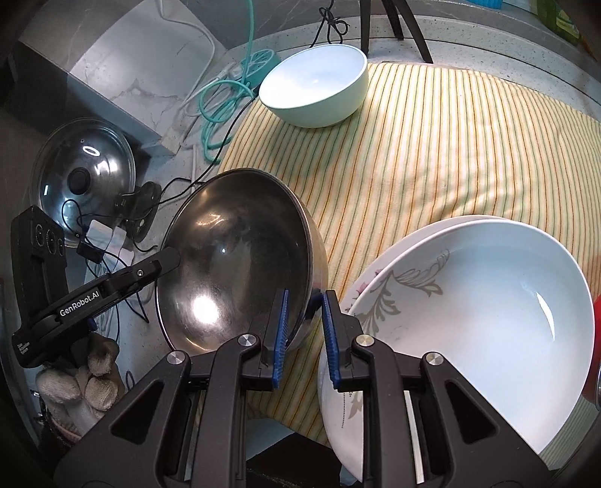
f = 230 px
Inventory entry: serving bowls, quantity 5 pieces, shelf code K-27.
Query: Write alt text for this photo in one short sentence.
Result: A gripper reaches toward a metal bowl and white dishes on a striped cloth.
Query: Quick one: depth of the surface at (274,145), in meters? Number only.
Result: 0.245
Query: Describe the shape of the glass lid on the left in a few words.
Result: Round and domed
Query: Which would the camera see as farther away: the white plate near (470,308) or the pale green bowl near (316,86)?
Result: pale green bowl
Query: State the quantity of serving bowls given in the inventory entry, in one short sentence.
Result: The entry lists 5 pieces.
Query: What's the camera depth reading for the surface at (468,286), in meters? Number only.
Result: 0.112
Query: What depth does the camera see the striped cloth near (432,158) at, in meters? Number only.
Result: 0.164
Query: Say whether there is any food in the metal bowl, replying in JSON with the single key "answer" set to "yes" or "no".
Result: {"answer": "no"}
